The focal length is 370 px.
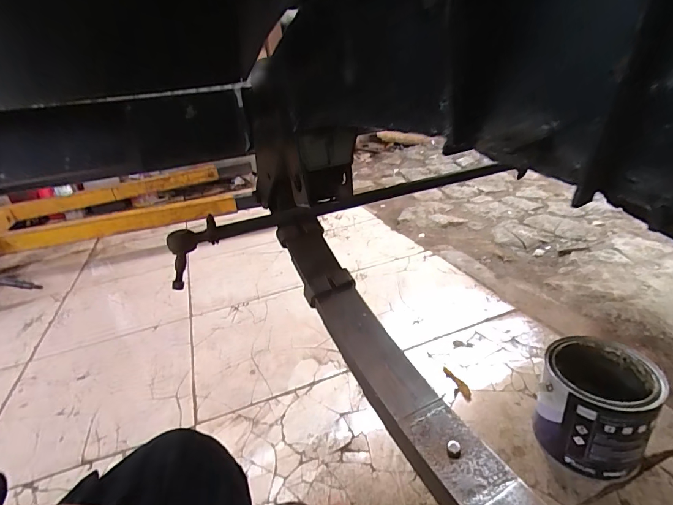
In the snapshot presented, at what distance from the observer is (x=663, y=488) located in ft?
1.720

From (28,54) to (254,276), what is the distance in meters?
0.817

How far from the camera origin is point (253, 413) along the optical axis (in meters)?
0.722

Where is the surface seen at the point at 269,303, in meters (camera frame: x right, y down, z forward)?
(-0.188, 0.142, 1.046)

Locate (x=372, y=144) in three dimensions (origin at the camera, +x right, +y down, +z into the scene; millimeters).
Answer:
(214, -639, 2199)

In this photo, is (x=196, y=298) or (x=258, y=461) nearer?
(x=258, y=461)

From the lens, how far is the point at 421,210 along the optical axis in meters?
1.461

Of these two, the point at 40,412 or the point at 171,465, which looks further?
the point at 40,412

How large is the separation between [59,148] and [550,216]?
1415mm

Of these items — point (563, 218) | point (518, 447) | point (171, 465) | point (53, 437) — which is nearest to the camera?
point (171, 465)

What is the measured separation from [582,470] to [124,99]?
82.0 cm

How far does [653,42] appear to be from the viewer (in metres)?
0.115

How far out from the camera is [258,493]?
0.589m

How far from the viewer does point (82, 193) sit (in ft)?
5.191

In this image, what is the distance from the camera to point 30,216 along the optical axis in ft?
4.830

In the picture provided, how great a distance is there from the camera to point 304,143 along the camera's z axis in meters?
0.426

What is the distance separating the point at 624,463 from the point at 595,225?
3.035 ft

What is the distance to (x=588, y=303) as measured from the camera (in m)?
0.880

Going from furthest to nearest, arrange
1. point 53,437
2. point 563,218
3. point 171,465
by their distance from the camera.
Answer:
point 563,218 > point 53,437 > point 171,465

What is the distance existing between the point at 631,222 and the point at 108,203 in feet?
6.546

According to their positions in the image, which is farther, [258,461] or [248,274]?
[248,274]

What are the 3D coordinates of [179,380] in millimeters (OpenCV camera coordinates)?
(-342, 279, 809)

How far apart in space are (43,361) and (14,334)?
7.29 inches
